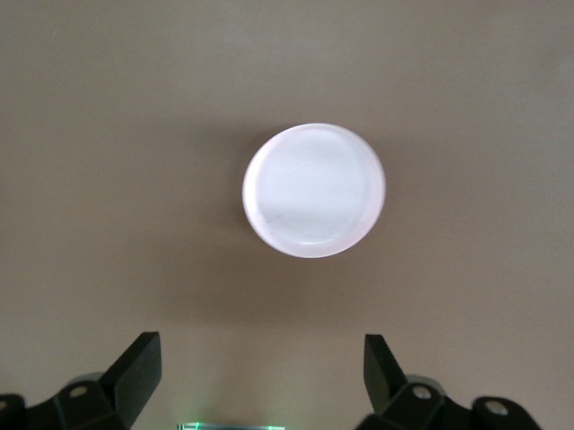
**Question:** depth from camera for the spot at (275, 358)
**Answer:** The spot at (275, 358) lies at roughly 57.5 cm from the camera.

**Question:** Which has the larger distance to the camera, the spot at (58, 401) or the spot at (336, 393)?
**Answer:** Of the spot at (58, 401) and the spot at (336, 393), the more distant from the viewpoint is the spot at (336, 393).

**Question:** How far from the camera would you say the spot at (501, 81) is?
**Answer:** The spot at (501, 81) sits 43.1 cm from the camera.

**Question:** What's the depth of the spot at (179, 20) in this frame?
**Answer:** The picture puts the spot at (179, 20) at a depth of 39.9 cm.

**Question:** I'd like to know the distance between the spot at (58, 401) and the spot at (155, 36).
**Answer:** A string stretched from the spot at (58, 401) to the spot at (155, 36) would measure 41.4 cm.

